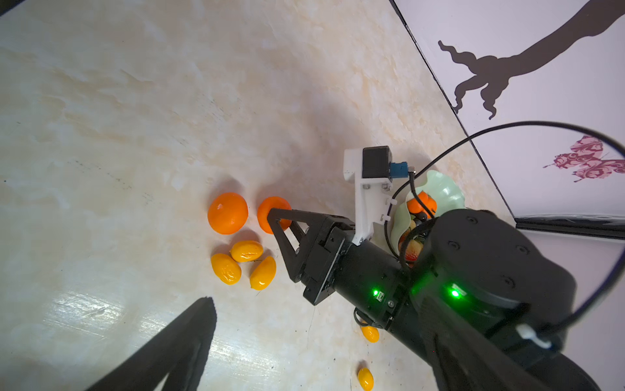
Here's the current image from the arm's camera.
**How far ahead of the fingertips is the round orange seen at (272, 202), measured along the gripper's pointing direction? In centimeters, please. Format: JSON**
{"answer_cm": 17.4}

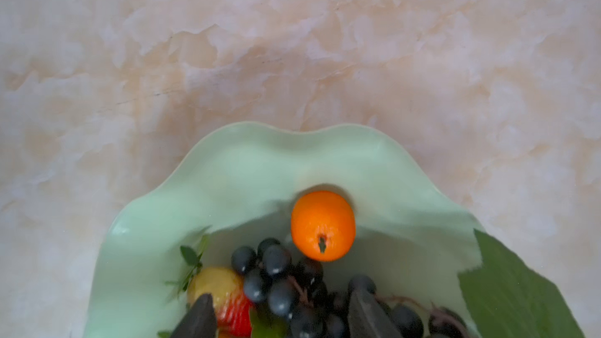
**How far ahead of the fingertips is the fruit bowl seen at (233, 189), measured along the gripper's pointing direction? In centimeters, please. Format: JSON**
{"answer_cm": 8.2}

